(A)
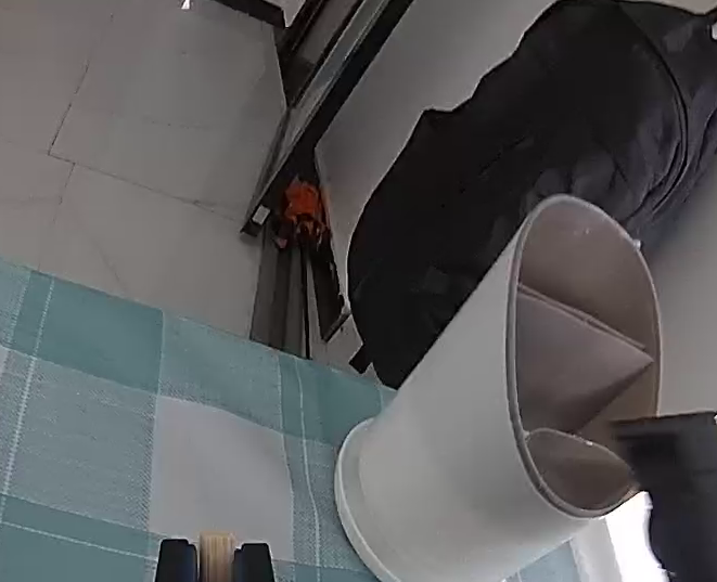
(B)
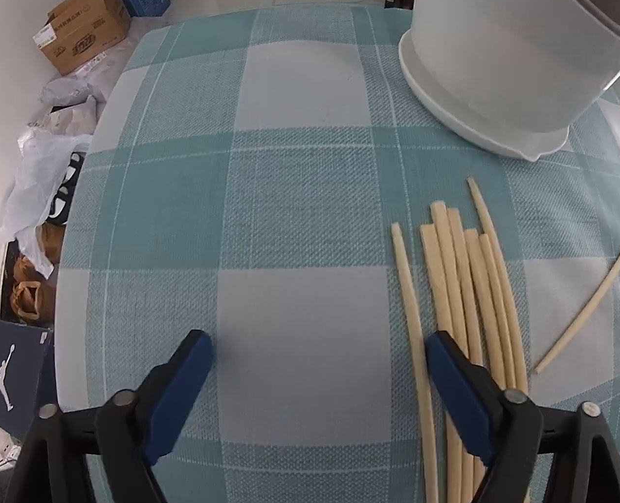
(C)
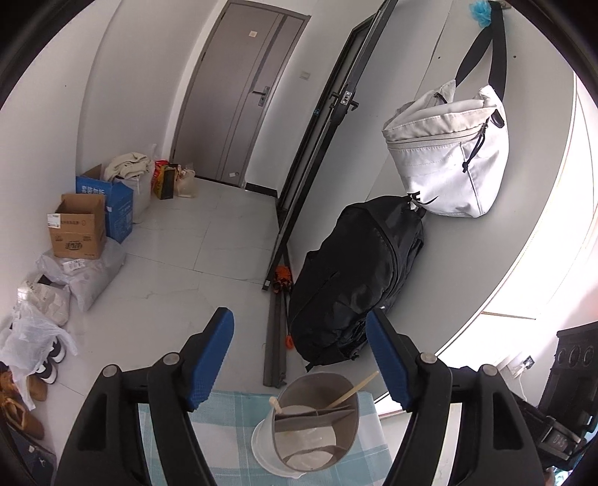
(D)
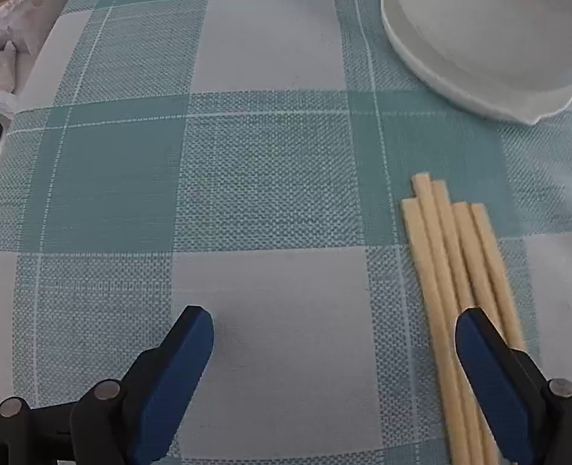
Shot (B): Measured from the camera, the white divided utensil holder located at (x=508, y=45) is 0.072 m away.
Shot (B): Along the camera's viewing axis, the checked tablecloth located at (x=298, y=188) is 0.132 m out.
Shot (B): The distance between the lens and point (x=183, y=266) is 0.124 m.
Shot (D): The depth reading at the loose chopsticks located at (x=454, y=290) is 0.127 m.
